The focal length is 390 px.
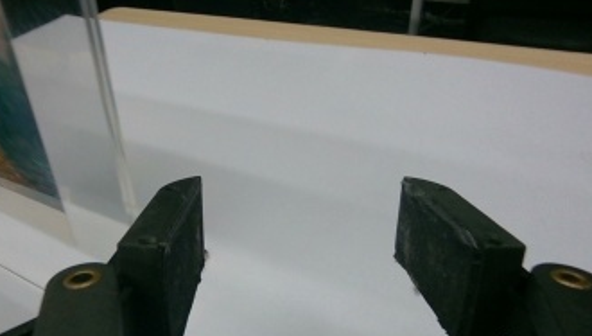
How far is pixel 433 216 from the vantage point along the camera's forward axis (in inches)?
3.38

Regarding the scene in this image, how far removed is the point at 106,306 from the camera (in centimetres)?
5.8

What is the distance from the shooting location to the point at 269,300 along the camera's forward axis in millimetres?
233

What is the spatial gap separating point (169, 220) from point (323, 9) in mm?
2135

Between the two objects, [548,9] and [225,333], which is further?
[548,9]

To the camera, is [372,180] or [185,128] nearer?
[372,180]

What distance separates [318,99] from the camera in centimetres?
39.8

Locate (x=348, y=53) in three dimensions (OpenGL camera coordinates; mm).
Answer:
(61, 134, -466)

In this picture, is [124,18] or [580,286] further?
[124,18]

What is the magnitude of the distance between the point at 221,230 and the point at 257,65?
0.819ft

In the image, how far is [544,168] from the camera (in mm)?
307

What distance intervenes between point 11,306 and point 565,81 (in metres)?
0.498

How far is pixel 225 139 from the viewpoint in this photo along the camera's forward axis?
35.8 cm

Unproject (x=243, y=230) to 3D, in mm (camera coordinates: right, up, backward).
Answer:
(-38, -45, -275)

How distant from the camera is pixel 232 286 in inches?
9.51

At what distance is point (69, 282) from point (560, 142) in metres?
0.367

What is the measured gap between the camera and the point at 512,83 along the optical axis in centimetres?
39.3
